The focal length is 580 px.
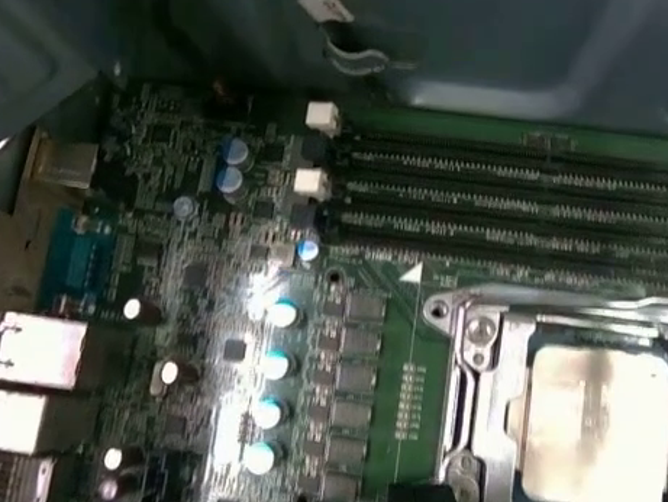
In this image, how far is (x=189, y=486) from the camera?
0.553 feet

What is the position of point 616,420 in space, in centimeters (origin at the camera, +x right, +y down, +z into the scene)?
(7.9, 4.7, 15.2)

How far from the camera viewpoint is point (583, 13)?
0.13m

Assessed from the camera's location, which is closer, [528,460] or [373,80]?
[528,460]

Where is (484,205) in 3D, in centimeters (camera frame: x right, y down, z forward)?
(4.7, -1.4, 17.6)

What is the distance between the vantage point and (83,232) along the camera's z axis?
184mm

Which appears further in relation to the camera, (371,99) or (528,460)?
(371,99)

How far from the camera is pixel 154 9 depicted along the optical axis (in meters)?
0.15

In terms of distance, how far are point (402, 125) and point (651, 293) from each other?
3.64 inches

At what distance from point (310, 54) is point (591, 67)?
79 millimetres

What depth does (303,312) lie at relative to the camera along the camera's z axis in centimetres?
17.6

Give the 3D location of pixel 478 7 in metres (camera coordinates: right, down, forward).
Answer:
(0.035, -0.059, 0.141)

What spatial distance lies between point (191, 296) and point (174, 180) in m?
0.04

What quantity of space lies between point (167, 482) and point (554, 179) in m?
0.15

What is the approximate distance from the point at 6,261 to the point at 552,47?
0.15 metres

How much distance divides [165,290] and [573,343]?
4.89 inches

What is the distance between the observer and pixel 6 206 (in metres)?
0.16

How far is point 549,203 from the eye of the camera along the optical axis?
0.17 meters

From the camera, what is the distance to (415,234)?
0.18 metres

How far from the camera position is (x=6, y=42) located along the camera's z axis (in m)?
0.12

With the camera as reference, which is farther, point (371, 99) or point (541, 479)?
point (371, 99)
